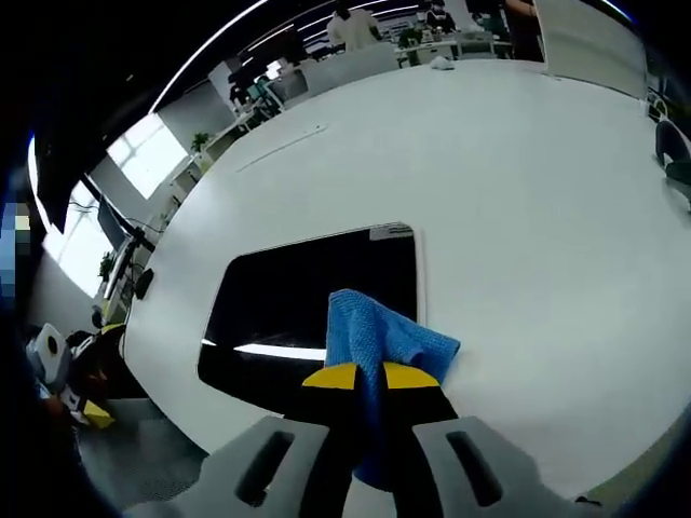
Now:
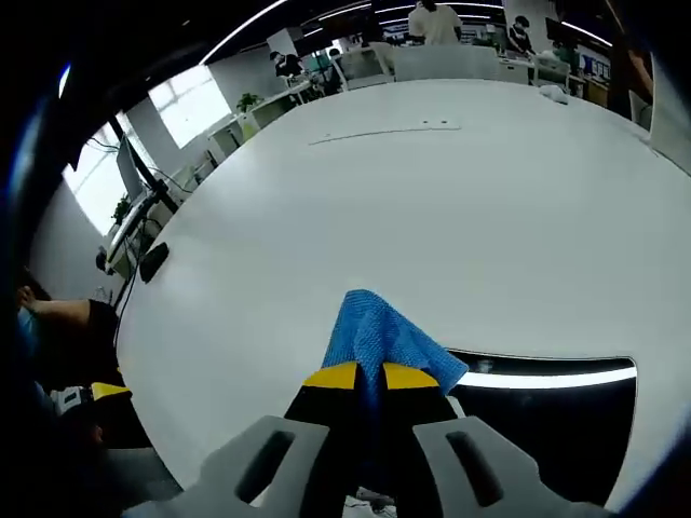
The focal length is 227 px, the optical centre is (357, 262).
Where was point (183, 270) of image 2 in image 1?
[164, 277]
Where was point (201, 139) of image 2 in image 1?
[164, 186]
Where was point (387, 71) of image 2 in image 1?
[312, 86]
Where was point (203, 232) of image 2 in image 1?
[174, 251]
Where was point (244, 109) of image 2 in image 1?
[198, 149]
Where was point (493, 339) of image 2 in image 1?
[291, 240]
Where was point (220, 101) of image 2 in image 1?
[175, 146]
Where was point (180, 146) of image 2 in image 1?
[147, 197]
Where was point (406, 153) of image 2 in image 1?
[284, 160]
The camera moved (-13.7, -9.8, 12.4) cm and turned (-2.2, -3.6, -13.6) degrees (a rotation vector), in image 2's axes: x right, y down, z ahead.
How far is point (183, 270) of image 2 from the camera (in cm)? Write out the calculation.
Same point in image 1: (164, 277)
Lens distortion: too large to triangulate
Depth: about 28.9 cm
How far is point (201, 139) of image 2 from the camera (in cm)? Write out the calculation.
Same point in image 1: (164, 186)
Lens distortion: too large to triangulate
Depth: about 340.7 cm
